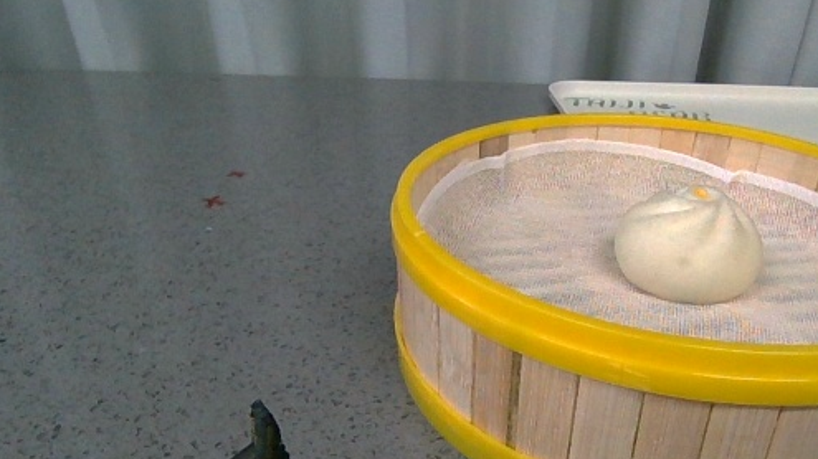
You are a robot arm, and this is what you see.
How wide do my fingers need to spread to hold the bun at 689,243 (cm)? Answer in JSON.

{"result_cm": 5.8}

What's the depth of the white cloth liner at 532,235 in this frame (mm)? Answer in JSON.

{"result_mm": 305}

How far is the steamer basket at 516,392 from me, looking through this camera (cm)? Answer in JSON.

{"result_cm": 19.2}

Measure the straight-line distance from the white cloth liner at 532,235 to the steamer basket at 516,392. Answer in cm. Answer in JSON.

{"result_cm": 12.8}

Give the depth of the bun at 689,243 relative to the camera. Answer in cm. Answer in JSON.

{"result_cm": 24.9}

